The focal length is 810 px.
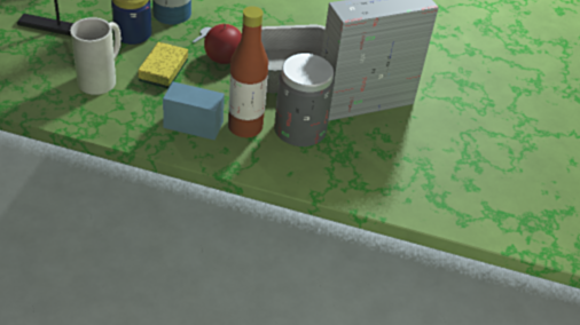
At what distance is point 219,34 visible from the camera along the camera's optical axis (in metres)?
1.44

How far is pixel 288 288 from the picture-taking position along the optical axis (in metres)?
1.92

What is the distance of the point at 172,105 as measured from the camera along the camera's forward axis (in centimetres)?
131.3

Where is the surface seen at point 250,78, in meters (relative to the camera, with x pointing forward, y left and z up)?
(1.264, 0.062, 0.131)

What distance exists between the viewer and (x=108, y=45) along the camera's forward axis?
1.34m

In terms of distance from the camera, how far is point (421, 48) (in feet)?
4.46

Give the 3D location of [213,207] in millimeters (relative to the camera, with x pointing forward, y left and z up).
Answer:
(2076, 196, -116)

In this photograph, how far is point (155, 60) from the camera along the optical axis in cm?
143.8

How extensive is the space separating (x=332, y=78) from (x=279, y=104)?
96mm

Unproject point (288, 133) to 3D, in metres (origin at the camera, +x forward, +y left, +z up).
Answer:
(1.329, 0.003, 0.048)

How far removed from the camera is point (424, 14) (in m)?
1.31

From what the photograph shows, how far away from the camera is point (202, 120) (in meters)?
1.32

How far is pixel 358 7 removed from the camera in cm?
129.0
